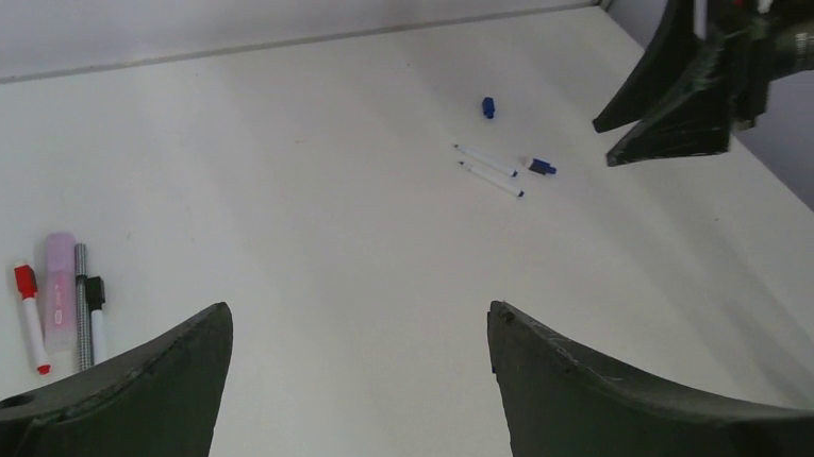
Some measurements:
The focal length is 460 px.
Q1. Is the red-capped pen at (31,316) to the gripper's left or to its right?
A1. Left

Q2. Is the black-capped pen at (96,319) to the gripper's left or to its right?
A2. Left

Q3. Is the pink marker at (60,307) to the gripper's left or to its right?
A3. Left

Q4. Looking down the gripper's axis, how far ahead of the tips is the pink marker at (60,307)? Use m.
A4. 0.138 meters

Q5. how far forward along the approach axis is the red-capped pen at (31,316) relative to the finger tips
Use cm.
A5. 13.0 centimeters

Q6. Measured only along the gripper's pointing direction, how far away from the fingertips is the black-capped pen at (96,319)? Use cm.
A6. 13.3 centimeters

